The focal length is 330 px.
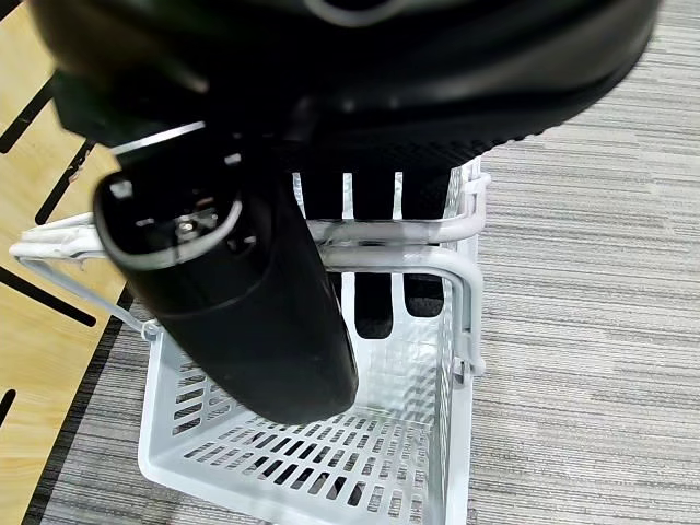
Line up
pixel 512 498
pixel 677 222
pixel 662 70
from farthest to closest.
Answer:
pixel 662 70 > pixel 677 222 > pixel 512 498

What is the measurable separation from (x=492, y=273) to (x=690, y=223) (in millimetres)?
475

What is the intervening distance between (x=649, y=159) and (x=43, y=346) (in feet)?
4.31

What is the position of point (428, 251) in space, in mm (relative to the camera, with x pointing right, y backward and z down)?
(24, -100, -7)

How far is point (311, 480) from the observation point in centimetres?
28.7

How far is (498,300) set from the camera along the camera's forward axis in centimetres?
66.8

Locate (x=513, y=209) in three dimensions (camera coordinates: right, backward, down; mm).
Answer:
(391, -783, -149)

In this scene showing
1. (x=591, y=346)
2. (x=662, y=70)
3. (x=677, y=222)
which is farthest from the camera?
(x=662, y=70)

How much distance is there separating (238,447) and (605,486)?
56.1 cm

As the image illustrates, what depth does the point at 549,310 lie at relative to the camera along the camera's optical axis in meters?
0.65

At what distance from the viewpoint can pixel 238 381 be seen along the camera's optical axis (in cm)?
7.7

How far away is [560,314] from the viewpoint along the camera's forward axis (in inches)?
25.39

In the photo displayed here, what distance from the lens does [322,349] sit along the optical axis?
0.264 feet

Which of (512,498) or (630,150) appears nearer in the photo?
(512,498)

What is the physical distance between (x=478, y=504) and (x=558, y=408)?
0.21 metres

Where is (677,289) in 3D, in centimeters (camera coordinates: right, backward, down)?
(65.9, -65.3, 3.5)

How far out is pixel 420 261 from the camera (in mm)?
100

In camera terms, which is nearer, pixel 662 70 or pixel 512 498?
pixel 512 498

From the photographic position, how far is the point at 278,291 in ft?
0.21

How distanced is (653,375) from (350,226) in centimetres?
74.4

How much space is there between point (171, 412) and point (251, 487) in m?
0.10

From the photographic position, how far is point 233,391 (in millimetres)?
81

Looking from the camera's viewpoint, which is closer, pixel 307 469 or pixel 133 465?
pixel 307 469
